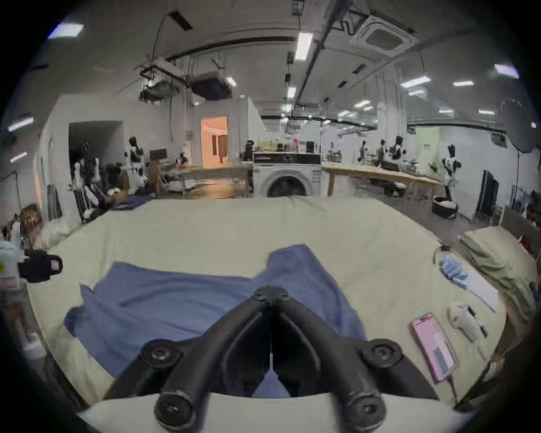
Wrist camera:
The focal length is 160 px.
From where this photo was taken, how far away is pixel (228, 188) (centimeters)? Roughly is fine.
It's 189 centimeters away.
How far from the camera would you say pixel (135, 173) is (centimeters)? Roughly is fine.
Pixel (135, 173) sits about 273 centimeters away.
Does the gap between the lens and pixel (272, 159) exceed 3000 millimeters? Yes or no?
No
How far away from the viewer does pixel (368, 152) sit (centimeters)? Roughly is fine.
It's roughly 535 centimeters from the lens.
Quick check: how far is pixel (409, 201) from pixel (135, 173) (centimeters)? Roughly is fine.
Roughly 655 centimeters in a straight line.
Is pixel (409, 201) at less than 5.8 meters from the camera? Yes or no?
Yes
